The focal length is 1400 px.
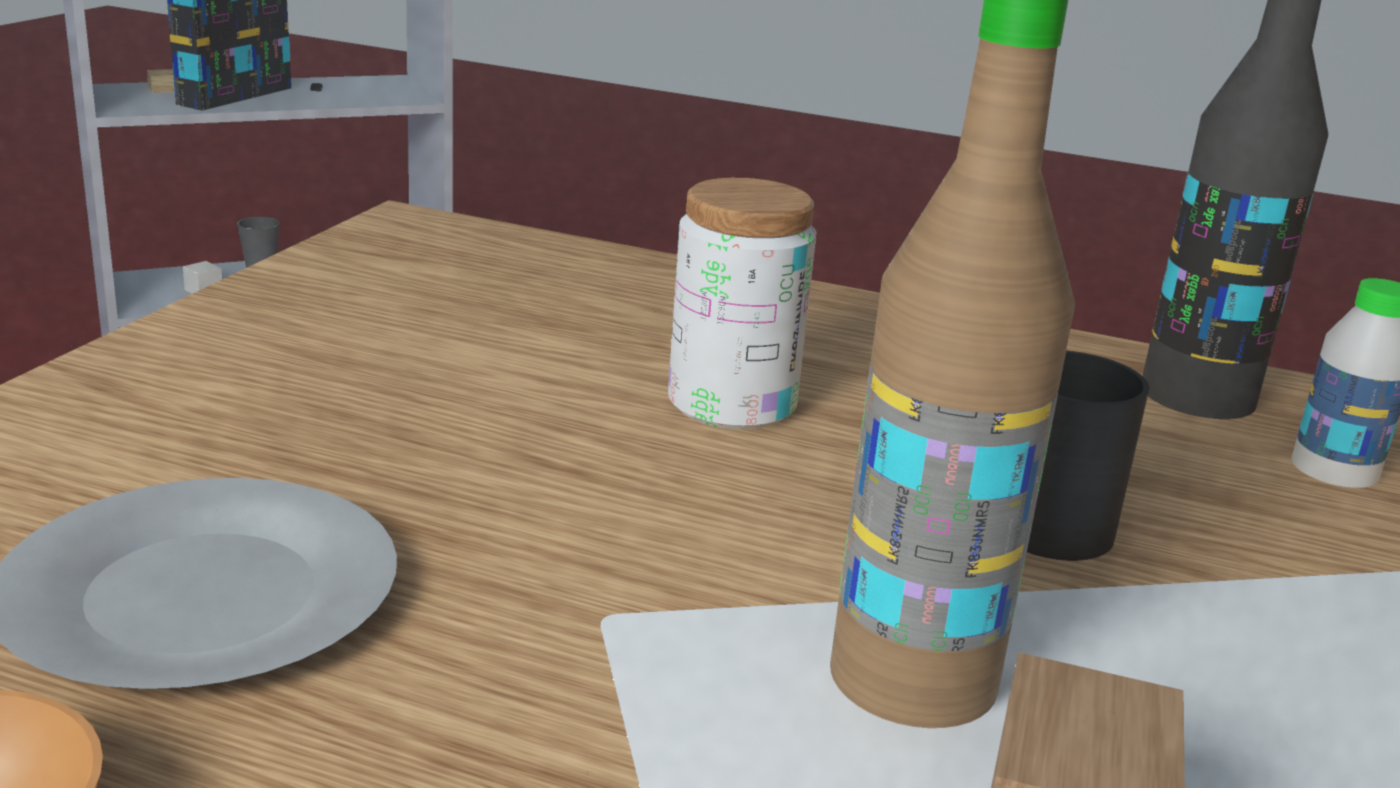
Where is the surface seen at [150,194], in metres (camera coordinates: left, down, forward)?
(1.480, -0.537, 3.765)

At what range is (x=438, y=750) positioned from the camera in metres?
0.563

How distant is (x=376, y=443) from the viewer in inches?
31.44

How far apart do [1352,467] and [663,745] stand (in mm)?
490

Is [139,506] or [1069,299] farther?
[139,506]

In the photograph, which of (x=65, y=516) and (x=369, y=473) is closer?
(x=65, y=516)

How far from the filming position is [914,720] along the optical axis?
597 millimetres

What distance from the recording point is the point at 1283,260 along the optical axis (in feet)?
2.870

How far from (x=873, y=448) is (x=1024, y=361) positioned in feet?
0.241

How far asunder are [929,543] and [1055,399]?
3.00 inches

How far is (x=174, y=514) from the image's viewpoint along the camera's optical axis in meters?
0.693

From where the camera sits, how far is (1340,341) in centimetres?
81.9

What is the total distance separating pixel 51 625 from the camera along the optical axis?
602 mm

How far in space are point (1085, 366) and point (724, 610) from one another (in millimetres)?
247

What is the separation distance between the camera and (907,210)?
4.145 meters

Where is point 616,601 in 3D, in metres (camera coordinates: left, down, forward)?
(0.040, 0.099, 0.670)

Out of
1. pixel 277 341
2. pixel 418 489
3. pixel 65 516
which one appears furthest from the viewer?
pixel 277 341
